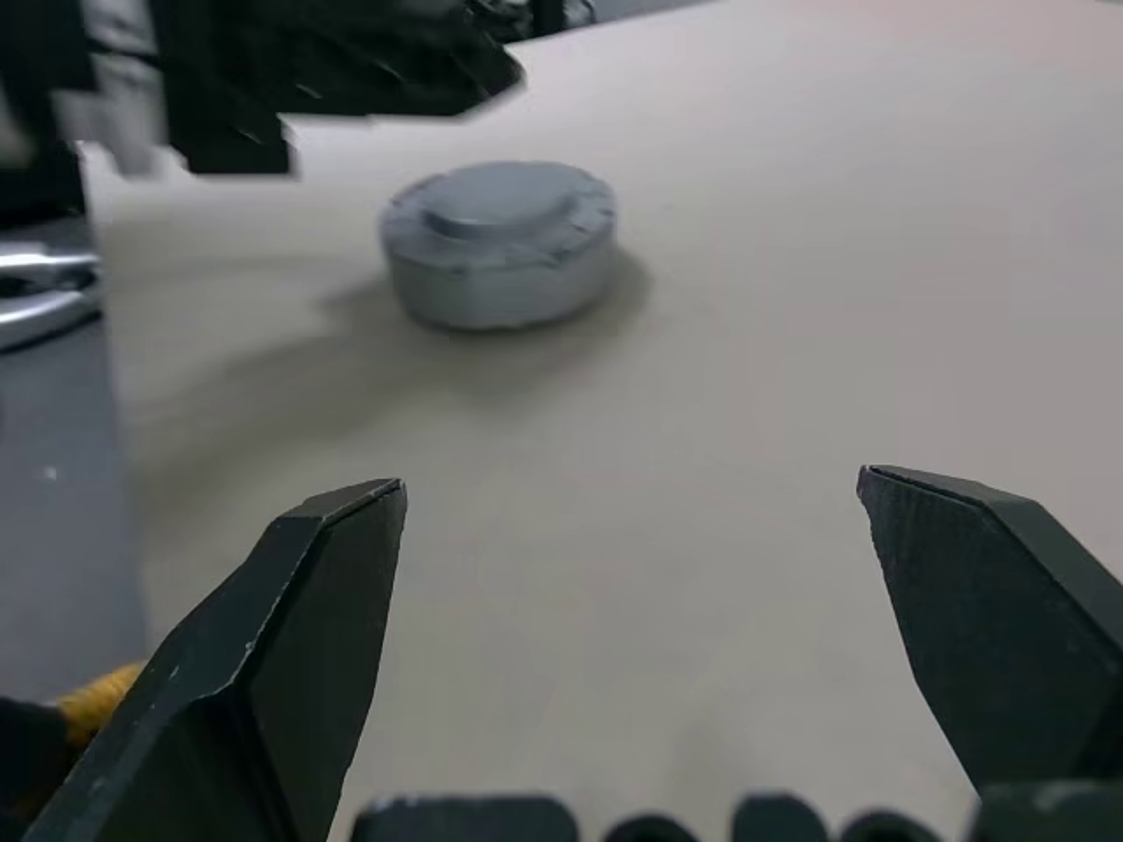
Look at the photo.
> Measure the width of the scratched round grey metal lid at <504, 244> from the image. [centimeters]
Around 8.4 cm.
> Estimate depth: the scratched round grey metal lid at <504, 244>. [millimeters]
Around 242 mm.
